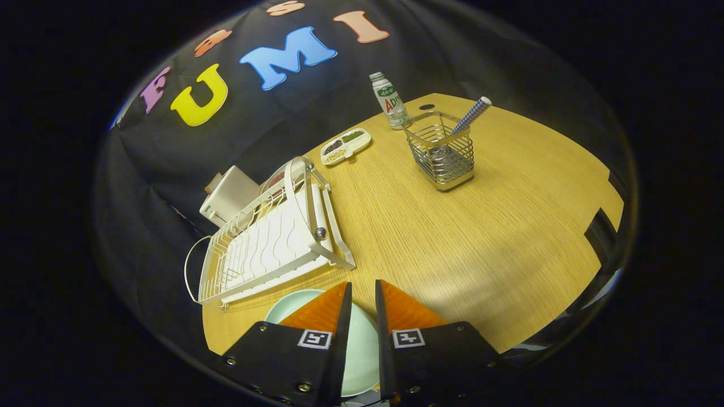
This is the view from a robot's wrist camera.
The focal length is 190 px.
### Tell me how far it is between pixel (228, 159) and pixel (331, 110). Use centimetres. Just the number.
53.0

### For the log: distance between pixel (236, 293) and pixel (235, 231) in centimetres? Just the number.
28.9

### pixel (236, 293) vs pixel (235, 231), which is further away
pixel (235, 231)

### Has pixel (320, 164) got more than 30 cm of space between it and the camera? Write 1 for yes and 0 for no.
1

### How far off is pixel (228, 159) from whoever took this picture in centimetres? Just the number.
63.4

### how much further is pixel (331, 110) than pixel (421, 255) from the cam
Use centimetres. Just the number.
47.5

